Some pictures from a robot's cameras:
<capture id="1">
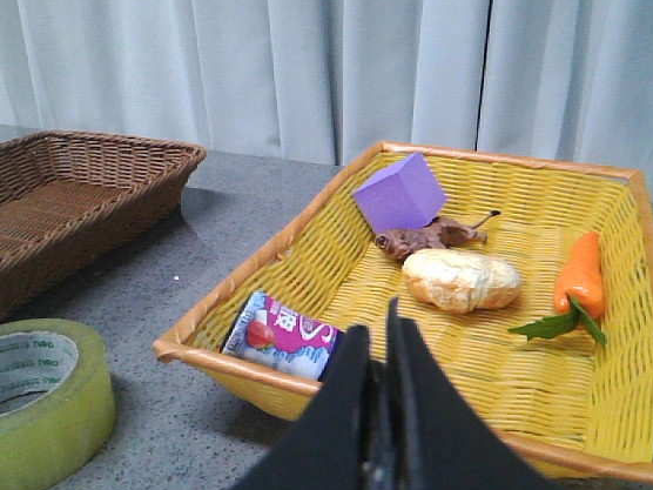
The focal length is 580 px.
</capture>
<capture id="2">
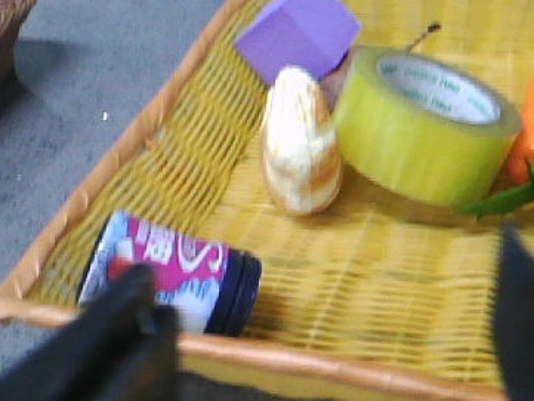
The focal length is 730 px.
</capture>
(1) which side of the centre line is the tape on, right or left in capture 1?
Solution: left
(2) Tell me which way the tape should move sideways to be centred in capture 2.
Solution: left
